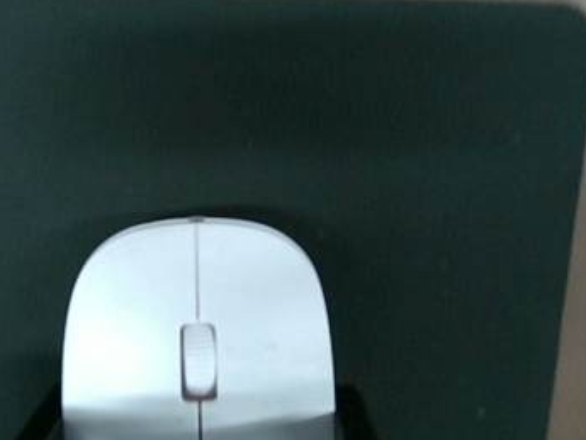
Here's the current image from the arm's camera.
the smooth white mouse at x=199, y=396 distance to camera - 5.6 inches.
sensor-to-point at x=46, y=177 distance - 6.1 inches.
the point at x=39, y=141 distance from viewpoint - 6.0 inches.
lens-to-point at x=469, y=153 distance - 6.6 inches.
